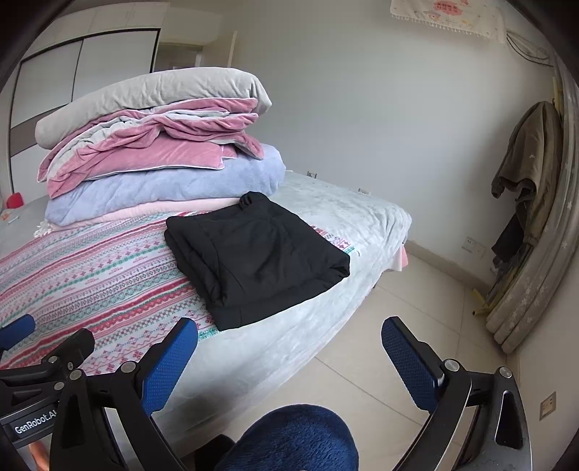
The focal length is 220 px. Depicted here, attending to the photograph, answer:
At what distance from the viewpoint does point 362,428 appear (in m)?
0.51

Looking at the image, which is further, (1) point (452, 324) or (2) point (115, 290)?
(1) point (452, 324)

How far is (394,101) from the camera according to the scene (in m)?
1.07

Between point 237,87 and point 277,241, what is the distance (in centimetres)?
55.7

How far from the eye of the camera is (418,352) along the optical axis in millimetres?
73

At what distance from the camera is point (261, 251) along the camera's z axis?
0.34 m

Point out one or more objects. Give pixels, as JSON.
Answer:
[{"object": "jacket", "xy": [525, 155]}, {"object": "blue-clad knee", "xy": [293, 438]}, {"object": "leaning mattress", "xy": [535, 297]}]

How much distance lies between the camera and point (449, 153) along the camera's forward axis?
974mm

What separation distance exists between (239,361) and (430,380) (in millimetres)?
299

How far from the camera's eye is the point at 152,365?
6.3 cm

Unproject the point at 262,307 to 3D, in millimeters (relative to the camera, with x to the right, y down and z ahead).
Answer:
(-39, 75, 299)

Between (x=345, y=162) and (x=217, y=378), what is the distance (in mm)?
1607

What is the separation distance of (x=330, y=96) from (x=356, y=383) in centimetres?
178.3

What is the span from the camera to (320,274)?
34.6 cm

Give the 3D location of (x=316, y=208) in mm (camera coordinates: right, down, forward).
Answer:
(94, -163, 811)

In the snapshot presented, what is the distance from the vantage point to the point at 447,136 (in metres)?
0.94

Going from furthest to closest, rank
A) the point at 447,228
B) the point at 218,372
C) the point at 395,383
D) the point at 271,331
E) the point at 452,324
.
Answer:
the point at 447,228, the point at 452,324, the point at 395,383, the point at 271,331, the point at 218,372

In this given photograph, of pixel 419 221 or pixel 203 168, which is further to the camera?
pixel 419 221
